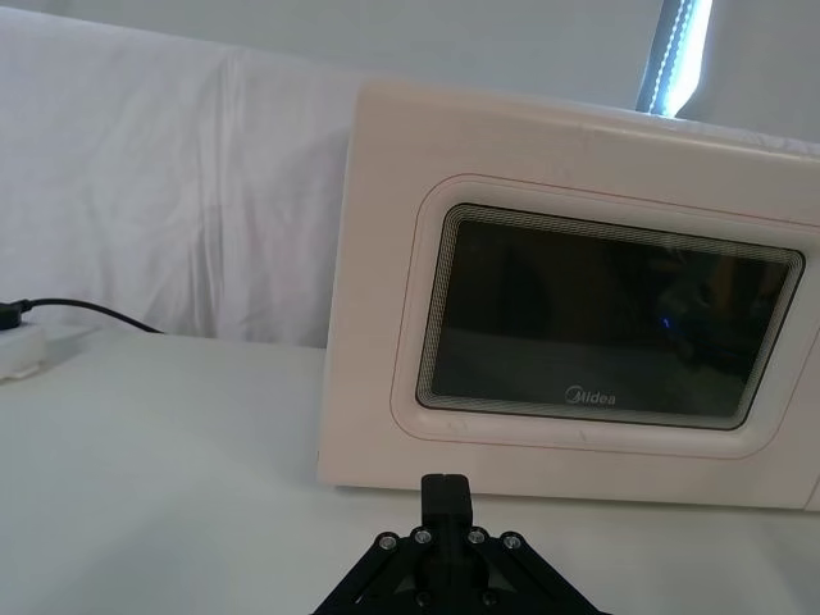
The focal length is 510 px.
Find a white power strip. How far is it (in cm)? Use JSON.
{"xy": [23, 342], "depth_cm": 41.4}
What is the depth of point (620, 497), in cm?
34.5
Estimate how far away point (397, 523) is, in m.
0.31
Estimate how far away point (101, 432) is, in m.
0.36
